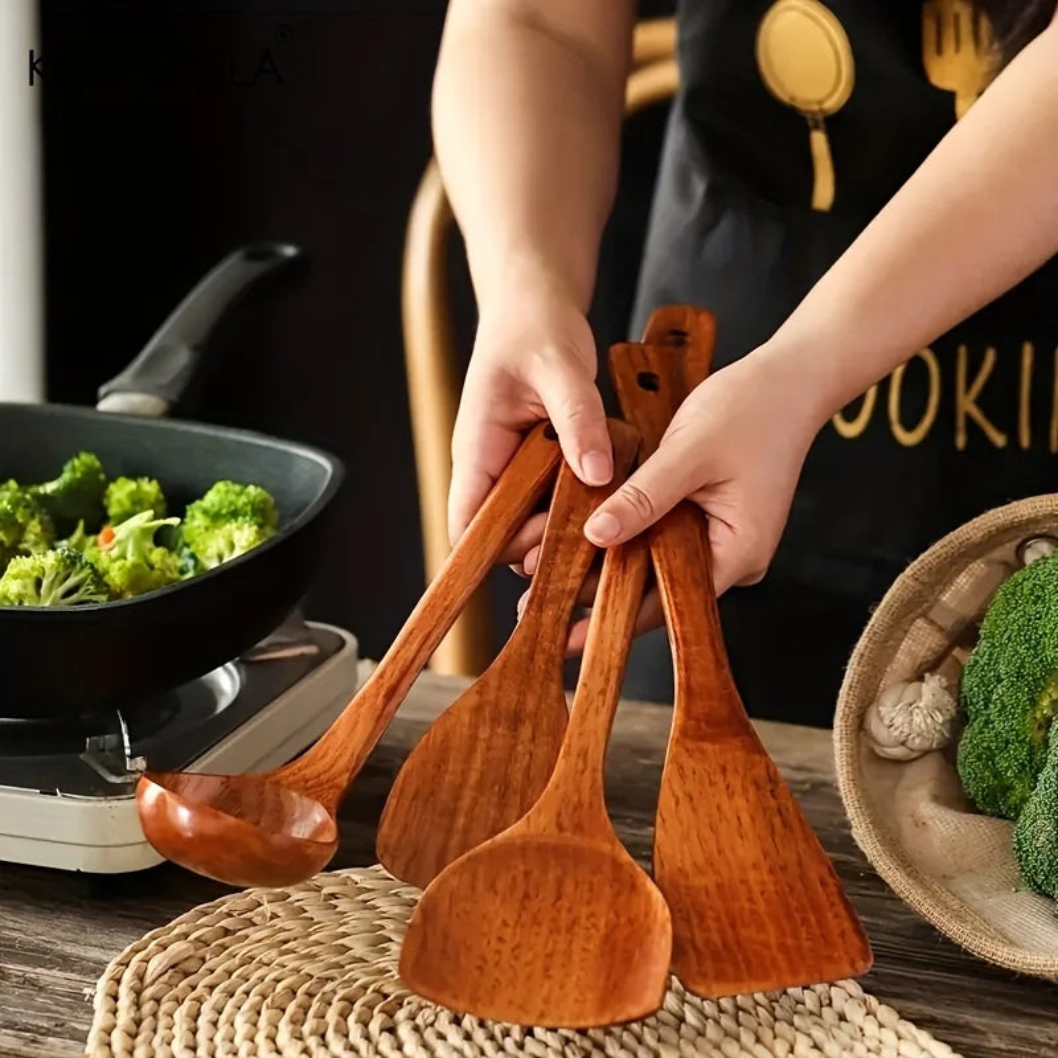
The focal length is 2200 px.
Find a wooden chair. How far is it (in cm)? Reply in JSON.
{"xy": [439, 352], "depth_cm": 156.9}
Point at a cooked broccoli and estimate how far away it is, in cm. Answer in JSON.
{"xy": [229, 523], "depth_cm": 118.0}
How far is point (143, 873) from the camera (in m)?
1.08
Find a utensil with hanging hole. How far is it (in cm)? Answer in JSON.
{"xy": [726, 771], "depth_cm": 96.0}
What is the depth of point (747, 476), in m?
1.04
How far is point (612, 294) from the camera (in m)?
1.51
